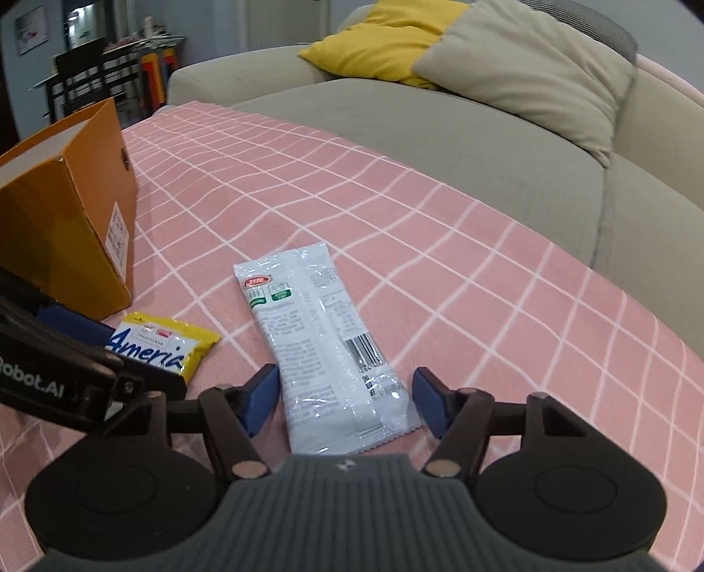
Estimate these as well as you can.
Q: From the beige sofa seen at (440, 122), how far is pixel (386, 59)? Tell me briefly.
A: Measured in 3D, the distance from the beige sofa seen at (440, 122) to pixel (386, 59) is 34.1 centimetres.
Q: What depth would a depth sensor at the camera report for the orange box seen at (75, 211)? Tell me briefly.
A: Measured from the camera, the orange box seen at (75, 211) is 12.9 centimetres away.
Q: Tell me if the pink checked cloth seen at (440, 229) is farther away than the long white snack packet seen at (327, 351).
A: yes
Q: What's the length of the vector from the orange box seen at (75, 211) to pixel (325, 510)? Tell me briefly.
A: The 3D distance between the orange box seen at (75, 211) and pixel (325, 510) comes to 18.6 centimetres.
Q: Say whether pixel (222, 316) sits closer to the lens than the beige sofa seen at (440, 122) does.
A: yes
